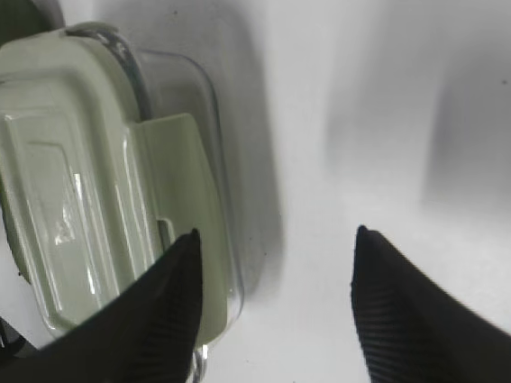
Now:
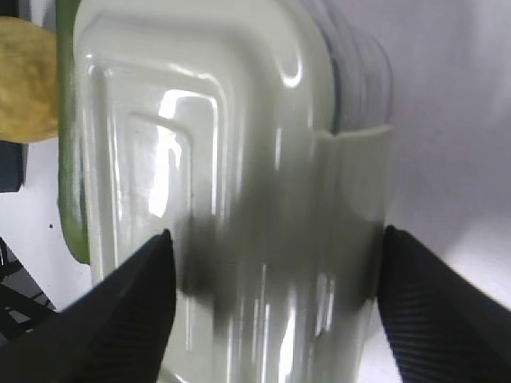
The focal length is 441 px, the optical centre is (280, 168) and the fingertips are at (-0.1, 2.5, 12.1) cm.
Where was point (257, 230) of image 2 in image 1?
[111, 202]
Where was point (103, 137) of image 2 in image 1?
[14, 166]
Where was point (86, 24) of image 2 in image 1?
out of view
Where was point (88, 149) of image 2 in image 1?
[6, 178]
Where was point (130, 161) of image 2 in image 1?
[34, 179]
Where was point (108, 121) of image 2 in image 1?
[16, 153]
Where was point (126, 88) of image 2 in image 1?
[20, 126]
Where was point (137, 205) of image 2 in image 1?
[46, 211]
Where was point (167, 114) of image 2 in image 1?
[45, 137]
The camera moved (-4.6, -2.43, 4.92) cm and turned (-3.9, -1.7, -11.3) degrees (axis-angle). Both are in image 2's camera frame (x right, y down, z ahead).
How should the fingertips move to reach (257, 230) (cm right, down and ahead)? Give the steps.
In image 1: (111, 202)
Lens distortion: small
Without the rotation = (111, 202) rotated by (3.9, 1.7, 11.3) degrees = (125, 140)
Parallax in x = 125 - 257 = -132 px
Pixels from centre = 125 - 280 = -155 px
Depth = (focal length * move right - pixels from centre * move ahead) / parallax = (441 * (-4.6) - (-155) * 4.92) / (-132) = (-2028.6 - (-762.6)) / (-132) = -1266 / (-132) = 9.6 cm
Right of the camera = (x - centre x) * depth / focal length = (257 - 280) * 9.6 / 441 = -0.5 cm
Down from the camera = (y - centre y) * depth / focal length = (230 - 168) * 9.6 / 441 = 1.3 cm
Offset = (right, down, depth) - fingertips = (-0.5, 1.3, 9.6) - (-0.1, 2.5, 12.1) = (-0.4, -1.2, -2.5) cm
Would closing now pinch that exact spot? no
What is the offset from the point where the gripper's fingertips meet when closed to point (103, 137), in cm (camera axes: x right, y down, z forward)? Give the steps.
In image 1: (14, 166)
Lens distortion: small
Without the rotation = (14, 166) rotated by (3.9, 1.7, 11.3) degrees = (38, 86)
Parallax in x = 38 - 103 = -65 px
Pixels from centre = 38 - 280 = -242 px
Depth = (focal length * move right - pixels from centre * move ahead) / parallax = (441 * (-4.6) - (-242) * 4.92) / (-65) = (-2028.6 - (-1190.64)) / (-65) = -837.96 / (-65) = 12.9 cm
Right of the camera = (x - centre x) * depth / focal length = (103 - 280) * 12.9 / 441 = -5.2 cm
Down from the camera = (y - centre y) * depth / focal length = (137 - 168) * 12.9 / 441 = -0.9 cm
Offset = (right, down, depth) - fingertips = (-5.2, -0.9, 12.9) - (-0.1, 2.5, 12.1) = (-5.1, -3.4, 0.8) cm
Would closing now pinch that exact spot? no
